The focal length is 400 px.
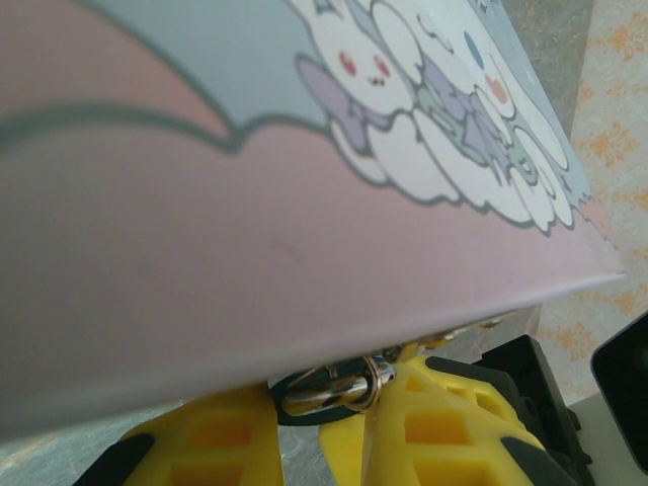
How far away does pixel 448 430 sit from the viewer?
0.070 m

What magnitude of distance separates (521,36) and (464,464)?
0.392 metres

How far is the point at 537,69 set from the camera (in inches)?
15.17

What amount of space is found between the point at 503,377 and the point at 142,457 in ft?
0.426

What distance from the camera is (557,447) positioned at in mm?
138

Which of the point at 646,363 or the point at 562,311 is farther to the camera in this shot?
the point at 562,311

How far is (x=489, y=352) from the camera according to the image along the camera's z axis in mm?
177

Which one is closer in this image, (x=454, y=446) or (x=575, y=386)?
(x=454, y=446)

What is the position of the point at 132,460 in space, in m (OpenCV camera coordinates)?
(-0.027, 0.031, 0.057)

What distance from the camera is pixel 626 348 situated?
0.423 ft

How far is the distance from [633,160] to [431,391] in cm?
61.7

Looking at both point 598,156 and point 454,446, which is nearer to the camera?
point 454,446

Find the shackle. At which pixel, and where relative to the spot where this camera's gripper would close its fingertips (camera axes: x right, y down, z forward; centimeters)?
(334, 390), offset (0.2, -0.8, -2.0)

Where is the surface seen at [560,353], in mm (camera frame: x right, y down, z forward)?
(359, 164, 588)

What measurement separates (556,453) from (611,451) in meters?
0.025

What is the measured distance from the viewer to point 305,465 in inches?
8.90

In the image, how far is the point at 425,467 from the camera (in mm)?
58

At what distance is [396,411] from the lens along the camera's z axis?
0.234ft
